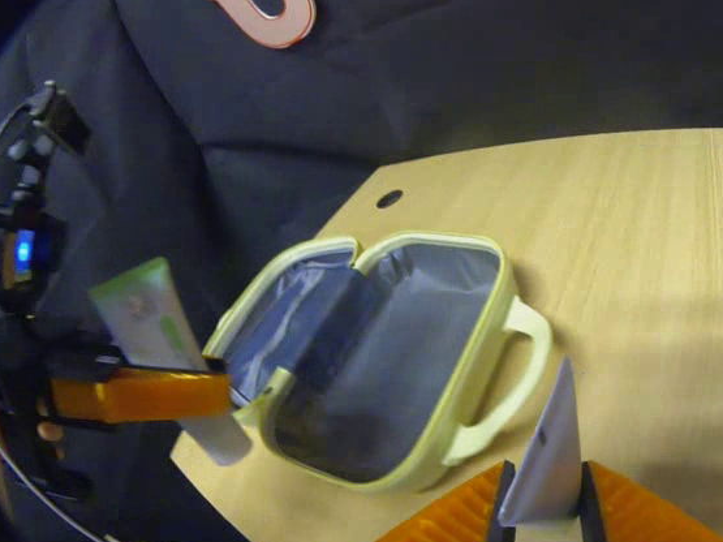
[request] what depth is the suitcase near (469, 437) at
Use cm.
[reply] 29.9 cm
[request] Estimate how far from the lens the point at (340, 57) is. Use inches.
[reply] 26.0 in
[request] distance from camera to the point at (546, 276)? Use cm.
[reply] 43.0 cm
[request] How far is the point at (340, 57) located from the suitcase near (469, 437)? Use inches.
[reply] 26.9 in
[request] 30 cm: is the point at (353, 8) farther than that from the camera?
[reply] yes
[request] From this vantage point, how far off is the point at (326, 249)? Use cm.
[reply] 63.3 cm
